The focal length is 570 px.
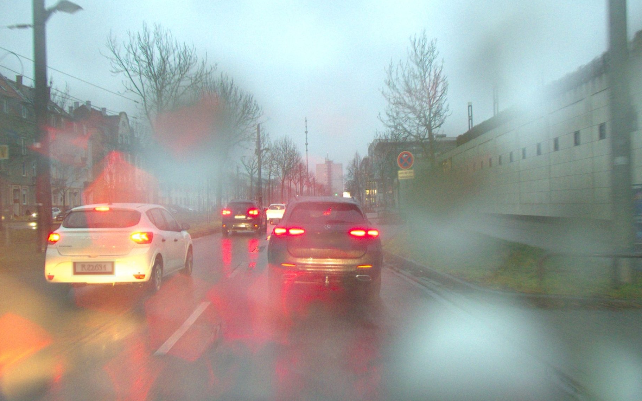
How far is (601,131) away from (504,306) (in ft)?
56.3

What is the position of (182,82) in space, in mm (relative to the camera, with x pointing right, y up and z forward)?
(-5921, 4817, 24262)

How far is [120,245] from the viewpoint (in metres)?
8.53

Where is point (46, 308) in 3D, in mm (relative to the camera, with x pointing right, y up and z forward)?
(-4083, -1532, 8464)

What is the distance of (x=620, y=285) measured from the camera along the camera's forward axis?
8005 mm

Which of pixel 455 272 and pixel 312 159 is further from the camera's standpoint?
pixel 455 272

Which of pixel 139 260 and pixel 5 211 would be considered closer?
pixel 139 260

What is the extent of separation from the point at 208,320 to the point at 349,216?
2437 mm

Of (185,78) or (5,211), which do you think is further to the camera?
(185,78)

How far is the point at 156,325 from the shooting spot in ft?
28.6

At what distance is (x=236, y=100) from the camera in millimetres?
37962

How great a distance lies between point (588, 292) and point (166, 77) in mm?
19885

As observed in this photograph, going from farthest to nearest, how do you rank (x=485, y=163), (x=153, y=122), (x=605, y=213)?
(x=485, y=163)
(x=153, y=122)
(x=605, y=213)

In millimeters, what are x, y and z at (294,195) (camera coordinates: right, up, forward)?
(-389, 66, 8525)

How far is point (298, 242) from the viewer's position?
835 centimetres

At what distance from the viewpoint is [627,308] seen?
24.0ft

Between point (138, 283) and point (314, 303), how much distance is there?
2694 mm

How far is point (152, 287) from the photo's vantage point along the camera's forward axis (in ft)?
28.5

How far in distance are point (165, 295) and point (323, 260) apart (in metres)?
2.47

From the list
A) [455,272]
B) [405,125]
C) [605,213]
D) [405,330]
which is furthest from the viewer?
[605,213]

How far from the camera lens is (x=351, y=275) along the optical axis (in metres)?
8.33

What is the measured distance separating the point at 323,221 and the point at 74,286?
12.4 feet

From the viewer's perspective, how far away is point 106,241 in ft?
27.9
